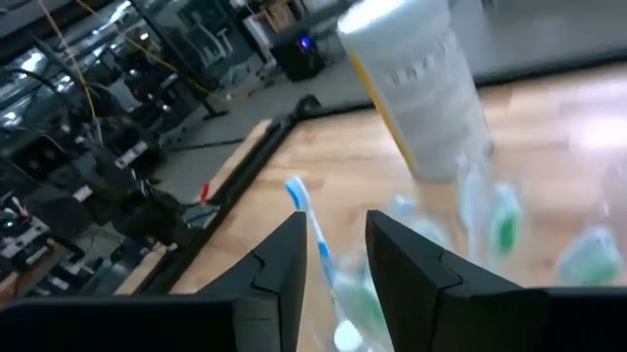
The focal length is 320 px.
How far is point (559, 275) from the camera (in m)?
0.257
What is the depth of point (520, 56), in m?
1.892
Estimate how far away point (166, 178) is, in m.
3.803
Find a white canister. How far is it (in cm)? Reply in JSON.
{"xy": [397, 35], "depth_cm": 28.8}
